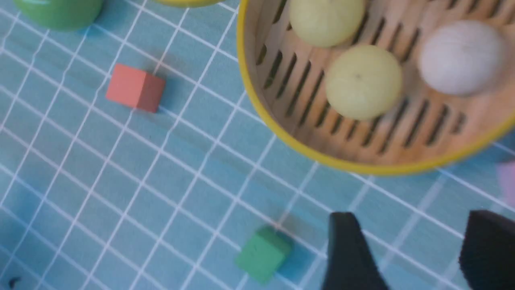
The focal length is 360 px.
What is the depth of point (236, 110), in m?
0.365
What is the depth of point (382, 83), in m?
0.271
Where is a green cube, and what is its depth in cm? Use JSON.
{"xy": [265, 251], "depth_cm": 31.7}
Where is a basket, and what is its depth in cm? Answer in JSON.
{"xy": [439, 127], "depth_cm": 28.6}
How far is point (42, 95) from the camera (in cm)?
44.2
